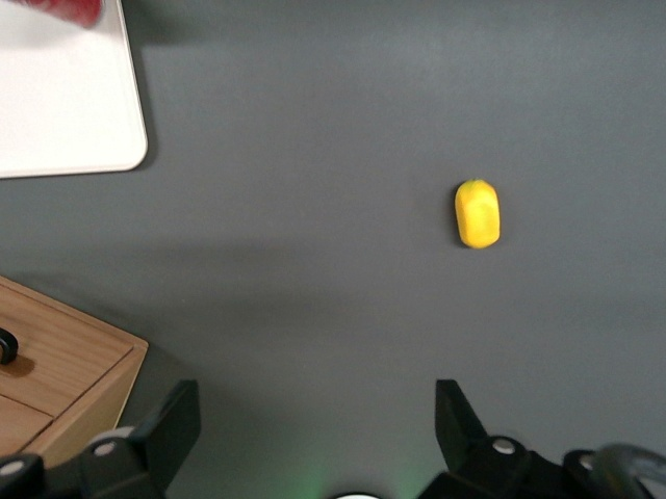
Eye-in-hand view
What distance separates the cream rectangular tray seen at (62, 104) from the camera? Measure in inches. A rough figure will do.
~18 inches
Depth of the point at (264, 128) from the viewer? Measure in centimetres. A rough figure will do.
~47 centimetres
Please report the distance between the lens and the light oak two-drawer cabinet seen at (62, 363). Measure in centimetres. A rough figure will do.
~46 centimetres
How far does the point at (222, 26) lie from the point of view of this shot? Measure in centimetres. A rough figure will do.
~44 centimetres
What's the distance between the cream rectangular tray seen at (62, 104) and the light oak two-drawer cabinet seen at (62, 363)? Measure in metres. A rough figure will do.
~0.30 metres
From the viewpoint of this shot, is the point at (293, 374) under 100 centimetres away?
Yes
